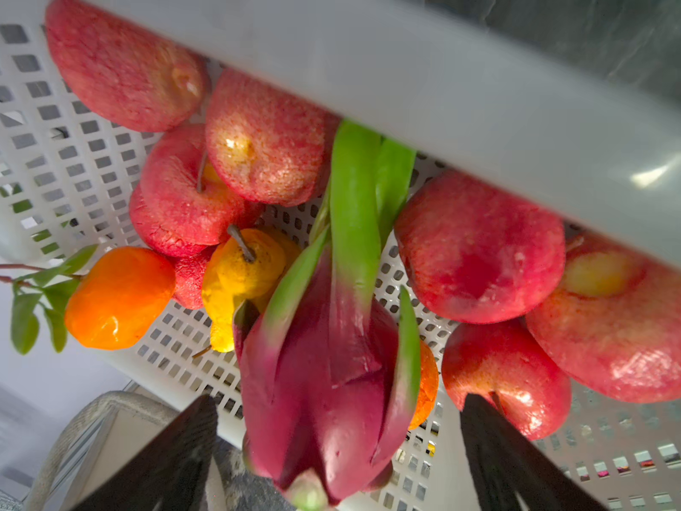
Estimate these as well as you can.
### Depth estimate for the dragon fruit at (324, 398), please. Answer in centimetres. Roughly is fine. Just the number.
11

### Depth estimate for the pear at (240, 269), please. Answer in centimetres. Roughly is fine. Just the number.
14

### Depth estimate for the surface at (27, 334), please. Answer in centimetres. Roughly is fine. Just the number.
14

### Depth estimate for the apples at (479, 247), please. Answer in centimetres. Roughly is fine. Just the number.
9

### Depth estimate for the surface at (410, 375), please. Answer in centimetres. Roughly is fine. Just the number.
11

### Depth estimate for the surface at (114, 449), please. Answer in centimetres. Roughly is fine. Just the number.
30

